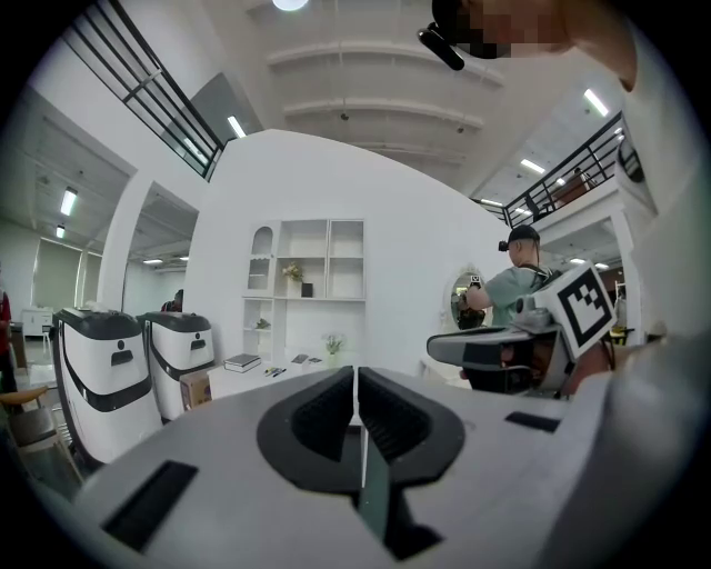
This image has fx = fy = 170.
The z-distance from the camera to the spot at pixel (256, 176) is 1.65 m.
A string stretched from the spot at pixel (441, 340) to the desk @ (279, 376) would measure 1.09 m.
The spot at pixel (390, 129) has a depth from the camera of 2.46 m.
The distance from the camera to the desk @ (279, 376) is 0.93 m.
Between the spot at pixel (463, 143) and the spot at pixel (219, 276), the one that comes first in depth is the spot at pixel (219, 276).
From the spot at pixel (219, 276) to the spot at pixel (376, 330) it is 1.66 m.
